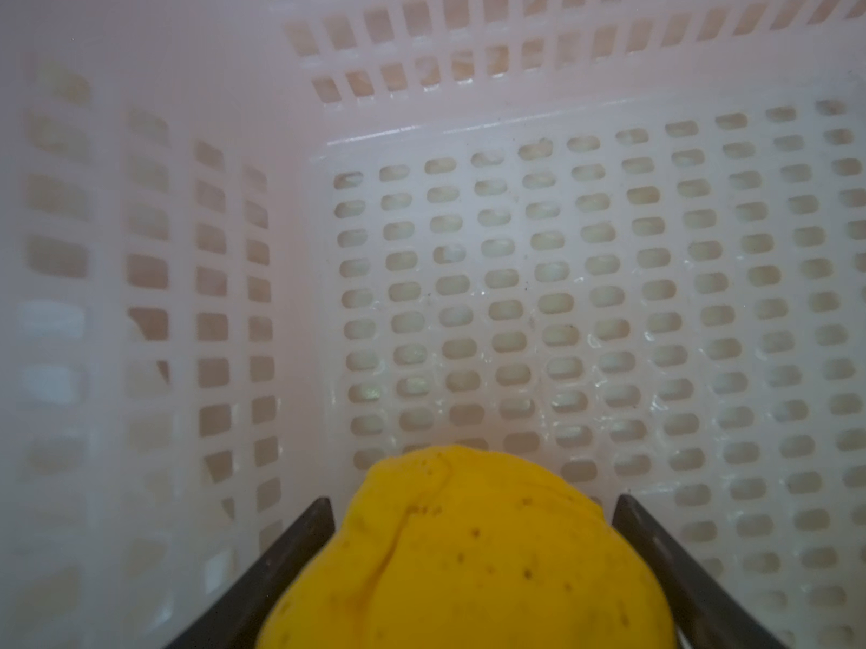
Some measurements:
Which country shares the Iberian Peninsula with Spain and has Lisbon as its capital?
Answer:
The country is Portugal.
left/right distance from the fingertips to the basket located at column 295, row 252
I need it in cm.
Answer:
Estimate: 5.4 cm to the left.
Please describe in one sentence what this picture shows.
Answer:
The picture shows a rounded yellow object between two dark gripper fingers, above a pale plastic basket with rows of small openings.
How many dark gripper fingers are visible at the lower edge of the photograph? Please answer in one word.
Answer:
Two
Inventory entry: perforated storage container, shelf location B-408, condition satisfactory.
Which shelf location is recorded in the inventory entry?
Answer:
The recorded shelf location is B-408.
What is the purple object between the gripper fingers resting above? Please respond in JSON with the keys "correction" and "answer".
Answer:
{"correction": "The object between the gripper fingers is yellow, not purple.", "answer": "It is above a pale plastic basket with perforated sides and base."}
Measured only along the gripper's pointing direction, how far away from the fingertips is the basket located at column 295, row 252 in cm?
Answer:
5.0 cm.
